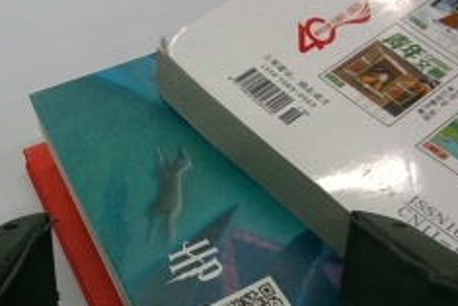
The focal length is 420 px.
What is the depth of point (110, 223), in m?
0.12
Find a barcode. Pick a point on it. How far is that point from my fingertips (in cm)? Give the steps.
Where the fingertips would meet: pixel (203, 235), depth ≈ 11.4 cm
Barcode: pixel (266, 94), depth ≈ 12.1 cm
Ahead = object depth - fingertip depth = 12.1 - 11.4 = 0.7 cm
Right of the fingertips ≈ 1.9 cm
Down from the fingertips ≈ -4.0 cm
Straight-line distance = √(ahead² + right² + down²) = √(0.7² + 1.9² + (-4.0)²) = 4.5 cm
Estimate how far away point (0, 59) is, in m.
0.24
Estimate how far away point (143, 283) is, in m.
0.11
